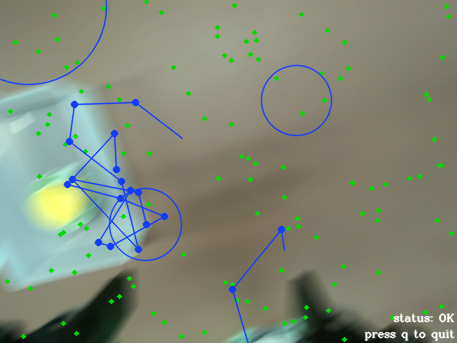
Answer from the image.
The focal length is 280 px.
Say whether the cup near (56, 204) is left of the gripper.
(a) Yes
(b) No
(a) Yes
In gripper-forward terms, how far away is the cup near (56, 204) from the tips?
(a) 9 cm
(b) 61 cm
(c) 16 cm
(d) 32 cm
(d) 32 cm
